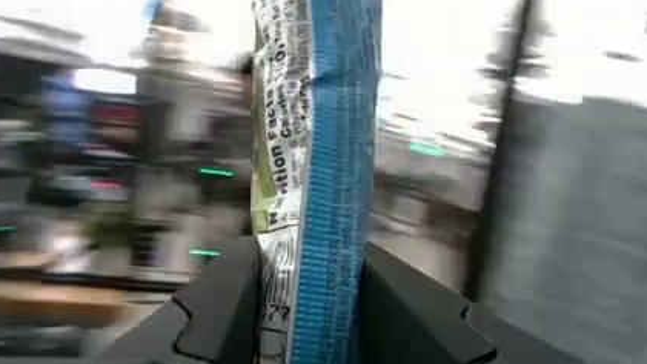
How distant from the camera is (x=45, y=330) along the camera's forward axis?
1.199 meters

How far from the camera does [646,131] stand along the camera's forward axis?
211.6cm

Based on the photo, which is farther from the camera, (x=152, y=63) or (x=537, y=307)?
(x=152, y=63)

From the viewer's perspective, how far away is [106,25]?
3.226 meters

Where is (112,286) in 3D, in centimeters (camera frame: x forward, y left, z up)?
(137.3, 60.7, -30.2)

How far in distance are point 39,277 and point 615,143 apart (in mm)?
2184

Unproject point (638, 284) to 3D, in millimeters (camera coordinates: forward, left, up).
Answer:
(2099, -1228, -406)

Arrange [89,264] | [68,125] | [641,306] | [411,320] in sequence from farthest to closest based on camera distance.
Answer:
[68,125]
[641,306]
[89,264]
[411,320]

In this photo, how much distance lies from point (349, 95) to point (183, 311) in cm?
5.7

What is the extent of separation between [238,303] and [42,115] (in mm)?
3464

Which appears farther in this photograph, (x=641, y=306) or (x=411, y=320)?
(x=641, y=306)

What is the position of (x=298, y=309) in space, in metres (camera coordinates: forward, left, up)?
(0.094, 0.005, -0.024)

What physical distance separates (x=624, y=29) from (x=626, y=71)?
174 millimetres

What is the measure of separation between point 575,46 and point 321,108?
249.3 centimetres

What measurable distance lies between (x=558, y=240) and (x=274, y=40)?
2.344m

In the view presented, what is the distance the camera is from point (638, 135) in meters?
2.123

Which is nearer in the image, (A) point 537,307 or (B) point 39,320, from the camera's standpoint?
(B) point 39,320

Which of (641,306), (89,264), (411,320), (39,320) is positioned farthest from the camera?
(641,306)

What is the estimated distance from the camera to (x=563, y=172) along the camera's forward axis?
2217 mm

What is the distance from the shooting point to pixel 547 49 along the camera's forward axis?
2285mm

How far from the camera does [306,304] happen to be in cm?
9.4

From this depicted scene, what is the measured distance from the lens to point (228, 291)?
77 mm

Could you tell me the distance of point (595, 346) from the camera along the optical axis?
214.2cm
